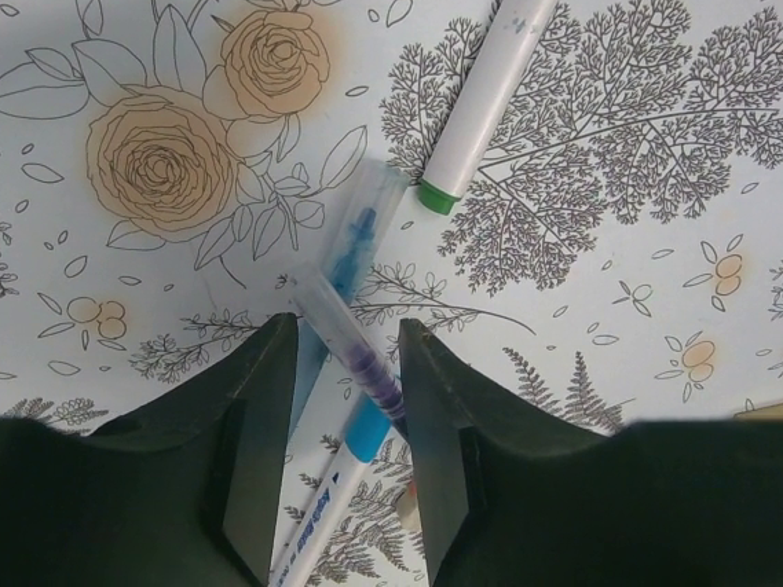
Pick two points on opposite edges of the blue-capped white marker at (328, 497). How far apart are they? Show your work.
Real size ≈ 1.3 cm
Endpoints: (317, 491), (347, 507)
Size in pixels = √((347 − 317)² + (507 − 491)²) = 34 px
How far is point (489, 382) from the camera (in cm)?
9.6
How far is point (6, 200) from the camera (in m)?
0.14
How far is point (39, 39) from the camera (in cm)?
12.8
